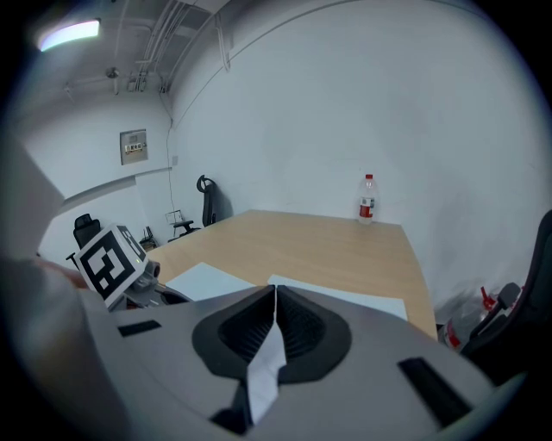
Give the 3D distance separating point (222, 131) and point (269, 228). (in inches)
38.9 in.
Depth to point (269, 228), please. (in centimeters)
62.9 cm.
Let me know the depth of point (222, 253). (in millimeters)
449 mm.
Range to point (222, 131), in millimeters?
951 mm.
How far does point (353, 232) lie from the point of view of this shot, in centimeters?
49.9 cm.
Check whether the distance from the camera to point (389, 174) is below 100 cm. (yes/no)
Yes.
